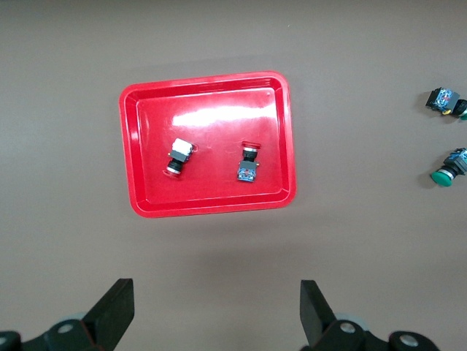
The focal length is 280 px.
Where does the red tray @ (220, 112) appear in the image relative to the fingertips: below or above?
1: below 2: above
2

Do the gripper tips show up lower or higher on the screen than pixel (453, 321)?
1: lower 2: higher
2

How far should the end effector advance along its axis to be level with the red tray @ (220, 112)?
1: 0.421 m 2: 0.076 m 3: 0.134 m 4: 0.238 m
1

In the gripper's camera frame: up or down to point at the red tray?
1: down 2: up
2

